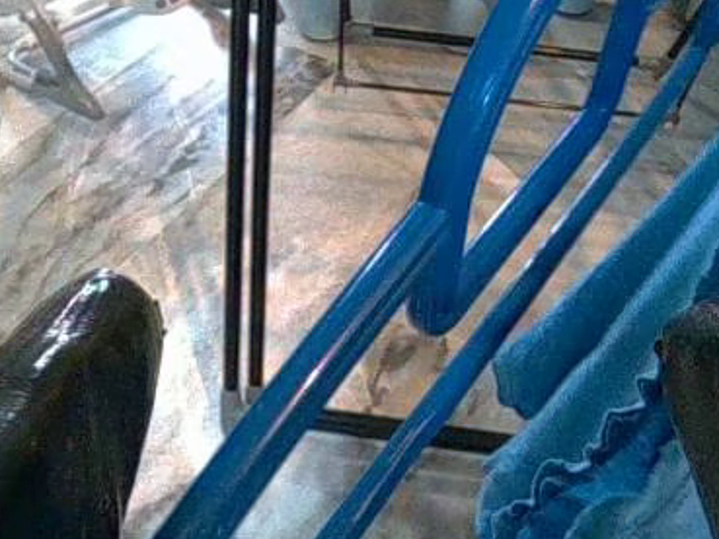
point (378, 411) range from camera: 93 centimetres
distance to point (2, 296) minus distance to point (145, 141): -20 centimetres
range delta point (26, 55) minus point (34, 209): 20 centimetres
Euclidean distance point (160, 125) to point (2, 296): 37 centimetres
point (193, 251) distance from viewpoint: 107 centimetres
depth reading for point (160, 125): 124 centimetres
